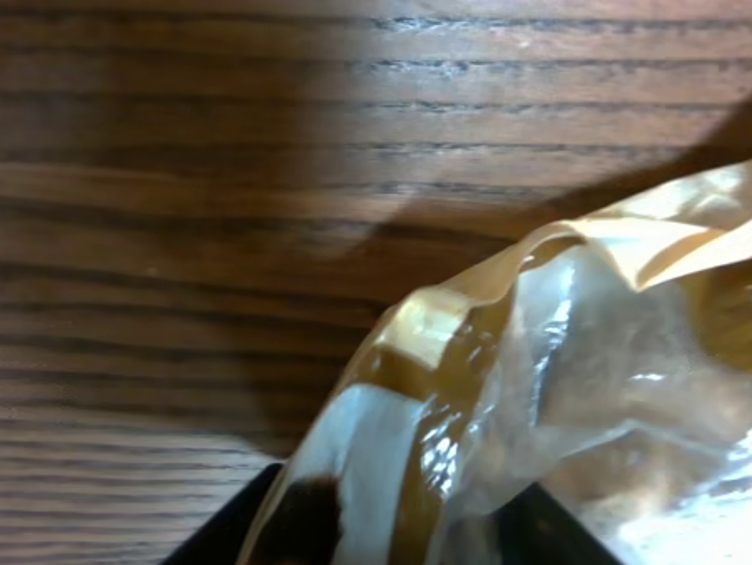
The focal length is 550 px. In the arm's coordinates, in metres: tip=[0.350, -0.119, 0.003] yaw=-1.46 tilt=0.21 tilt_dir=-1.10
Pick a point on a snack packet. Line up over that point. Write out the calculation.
Snack packet: at (649, 368)
Where the gripper would land: (395, 494)
Gap right in the picture ≈ 0.047 m
Gap up in the picture ≈ 0.021 m
Picture right, in the arm's axes = (cos(yaw), sin(yaw)) = (cos(-1.46), sin(-1.46)) = (0.111, -0.994)
Picture up, in the arm's axes = (-sin(yaw), cos(yaw)) = (0.994, 0.111)
Move = gap right × picture right + gap up × picture up = 0.047 × (0.111, -0.994) + 0.021 × (0.994, 0.111) = (0.026, -0.044) m
New position = tip + move = (0.350, -0.119) + (0.026, -0.044) = (0.376, -0.163) m
Length of the move = √(0.026² + (-0.044)²) = 0.051 m
Lined up to begin with (within 0.02 m)? 0.051 ≥ 0.02, so no
